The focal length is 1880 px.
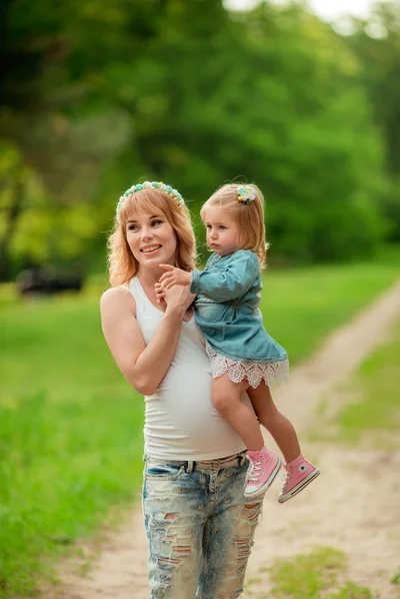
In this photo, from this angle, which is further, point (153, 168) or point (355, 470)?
point (153, 168)

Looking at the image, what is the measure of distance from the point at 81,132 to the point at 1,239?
28350mm

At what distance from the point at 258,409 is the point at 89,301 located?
4847 centimetres

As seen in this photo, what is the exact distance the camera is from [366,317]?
39.5 m

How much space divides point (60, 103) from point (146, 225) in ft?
108

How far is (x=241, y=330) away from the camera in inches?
245

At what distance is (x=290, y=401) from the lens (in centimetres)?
2162

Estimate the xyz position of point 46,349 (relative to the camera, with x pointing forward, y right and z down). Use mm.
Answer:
(36312, -2968, 976)

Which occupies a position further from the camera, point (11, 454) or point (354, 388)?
point (354, 388)

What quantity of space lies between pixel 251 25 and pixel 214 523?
66.6 m

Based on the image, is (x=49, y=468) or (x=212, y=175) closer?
(x=49, y=468)

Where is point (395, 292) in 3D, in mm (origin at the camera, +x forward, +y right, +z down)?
(52969, 5514, -212)

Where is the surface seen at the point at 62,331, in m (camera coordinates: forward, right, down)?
(40.81, -2.99, 0.71)

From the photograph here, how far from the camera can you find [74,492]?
13.5 m

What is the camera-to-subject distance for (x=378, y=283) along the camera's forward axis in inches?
2318

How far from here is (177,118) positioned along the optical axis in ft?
201

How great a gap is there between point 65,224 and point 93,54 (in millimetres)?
33997

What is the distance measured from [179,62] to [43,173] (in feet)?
45.0

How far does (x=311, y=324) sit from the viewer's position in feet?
121

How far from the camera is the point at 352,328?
1415 inches

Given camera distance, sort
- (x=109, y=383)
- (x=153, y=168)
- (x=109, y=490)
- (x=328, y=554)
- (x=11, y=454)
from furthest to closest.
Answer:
(x=153, y=168)
(x=109, y=383)
(x=11, y=454)
(x=109, y=490)
(x=328, y=554)

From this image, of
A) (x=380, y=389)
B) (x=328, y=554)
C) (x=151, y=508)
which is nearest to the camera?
(x=151, y=508)

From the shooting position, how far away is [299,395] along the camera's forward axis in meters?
22.4
